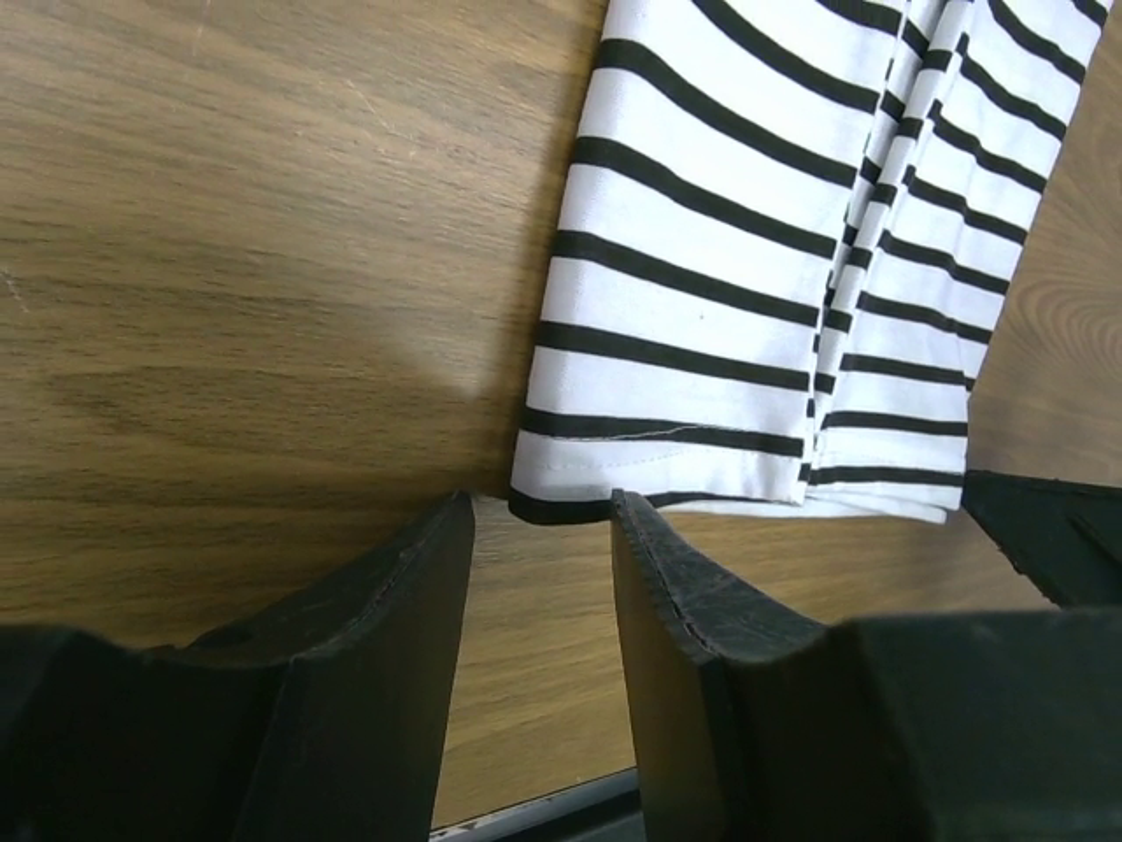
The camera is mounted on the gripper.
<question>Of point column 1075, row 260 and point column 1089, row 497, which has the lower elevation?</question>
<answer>point column 1075, row 260</answer>
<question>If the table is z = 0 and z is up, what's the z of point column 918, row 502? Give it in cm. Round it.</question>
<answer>2 cm</answer>
